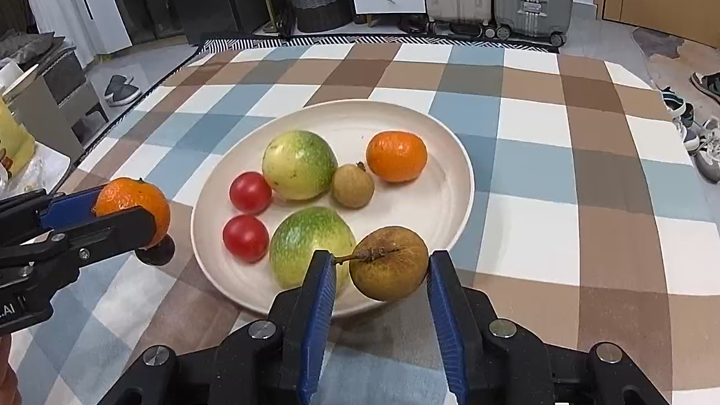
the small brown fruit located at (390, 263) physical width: 27 mm
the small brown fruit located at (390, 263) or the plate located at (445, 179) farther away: the plate
